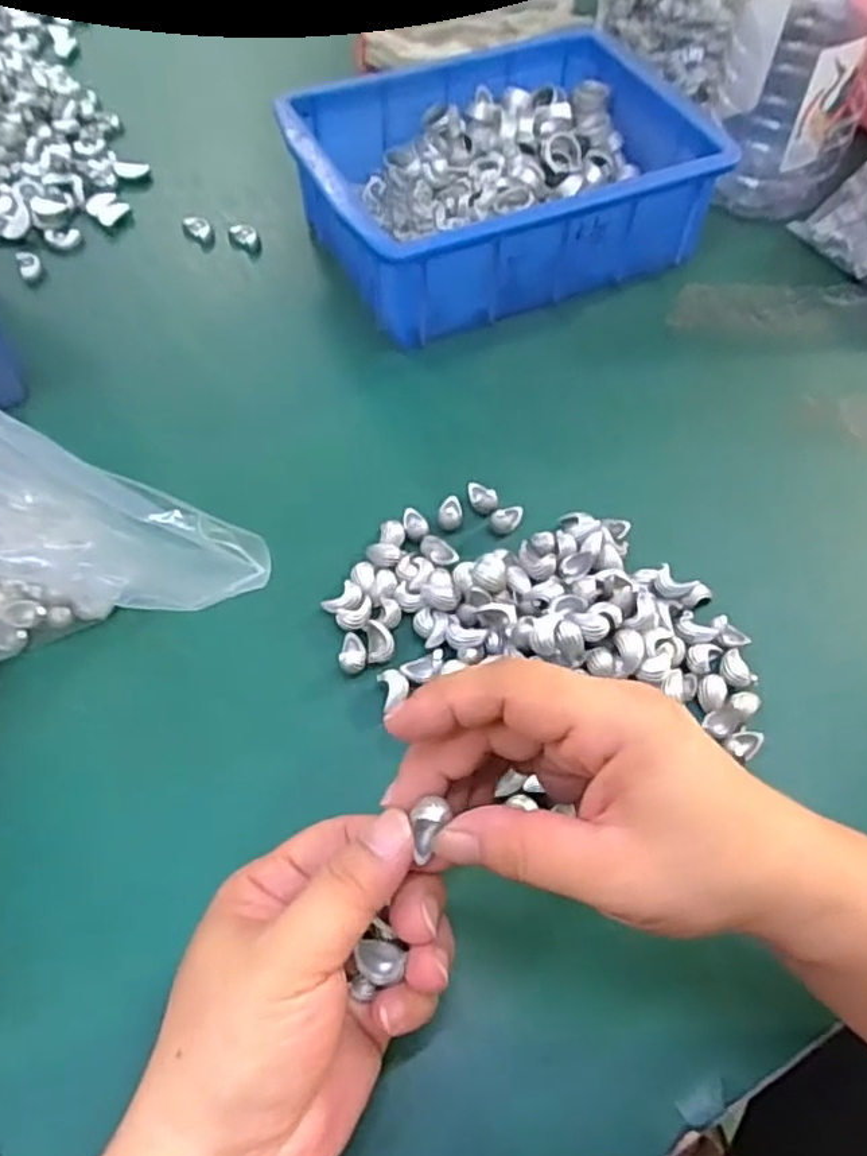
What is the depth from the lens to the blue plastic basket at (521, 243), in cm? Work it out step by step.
Edge pixels: (312, 234), (710, 117)
Actual span across the view ≈ 26.8 cm
Span in the image = √((710 − 312)² + (234 − 117)²) = 415 px
Focal length ≈ 770 px
Distance = focal length × actual span ÷ span in the image = 770 × 26.8 ÷ 415 = 49.7 cm
